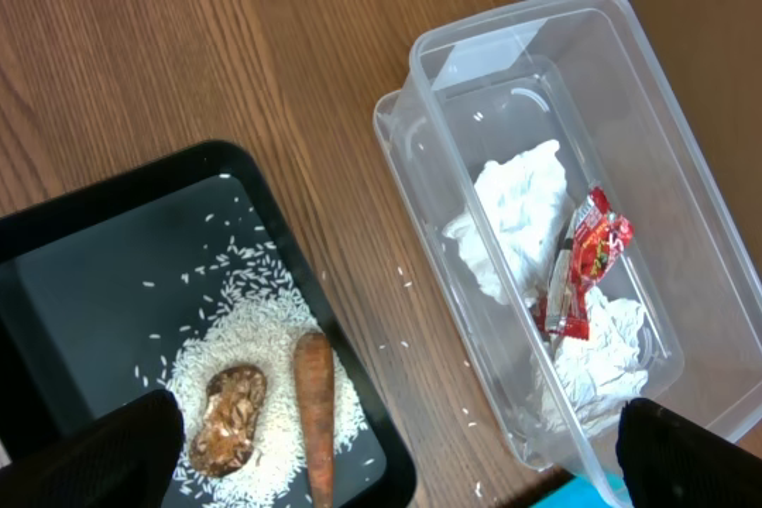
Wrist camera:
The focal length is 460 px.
[request] Is the brown food stick seen at <313, 369> on the gripper's right or left side?
[reply] Left
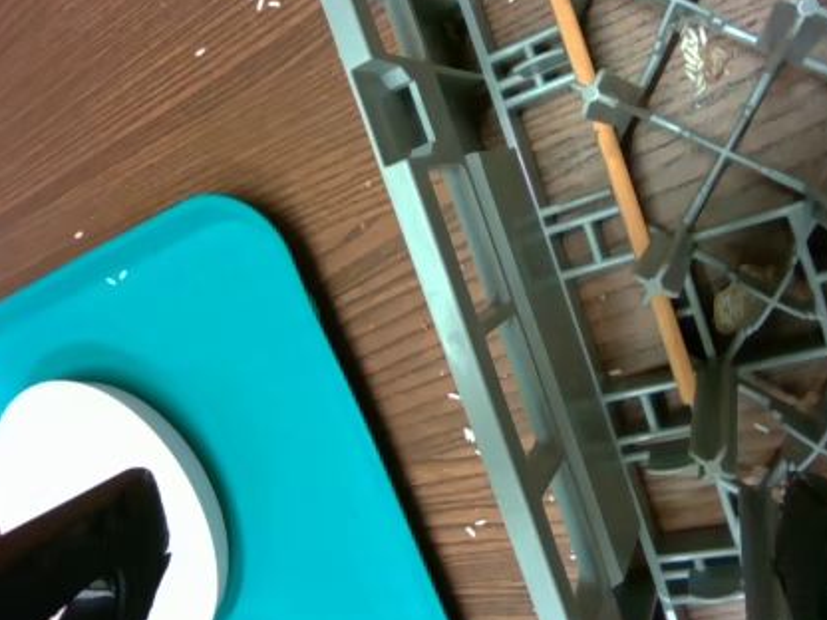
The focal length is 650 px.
[request] Is the teal tray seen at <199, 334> on the gripper's right or left side?
[reply] Left
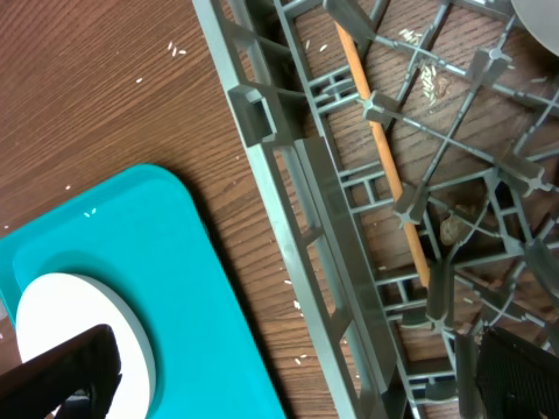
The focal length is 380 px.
[request] Is the thin wooden stick on the gripper's right or left side?
[reply] Right
